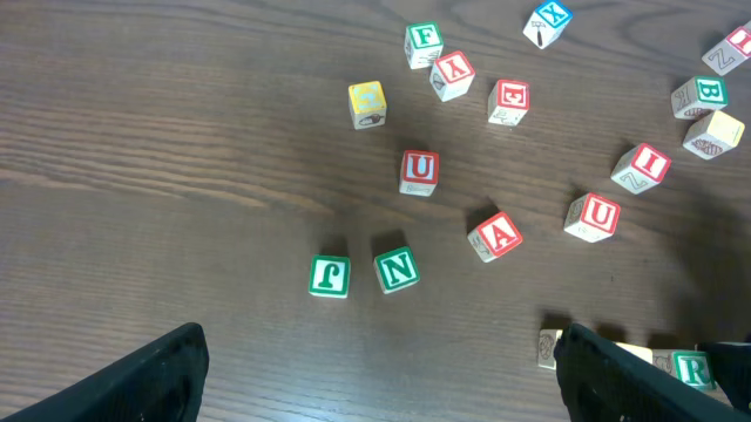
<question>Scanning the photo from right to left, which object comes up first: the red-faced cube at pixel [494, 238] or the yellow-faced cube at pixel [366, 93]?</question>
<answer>the red-faced cube</answer>
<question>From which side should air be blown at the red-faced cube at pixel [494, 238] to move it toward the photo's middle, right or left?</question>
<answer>right</answer>
